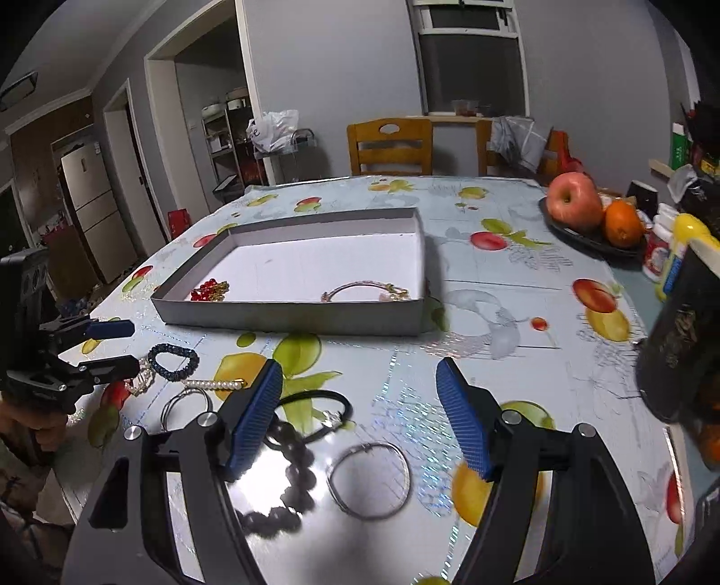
Estimate, in the real 3D scene, the distance from point (318, 510) to point (448, 521). (in inches) around 3 inches
Give me the depth of point (323, 83). (in inches) around 44 inches
Tell me the distance from the viewpoint to point (318, 510). (in inches) around 5 inches
between point (147, 248) and point (417, 159) which is further from camera point (147, 248)
Does point (416, 143) fall at a range of less than 34 inches from the camera? Return a boolean. false
distance camera point (448, 521)
(in inches) around 4 inches
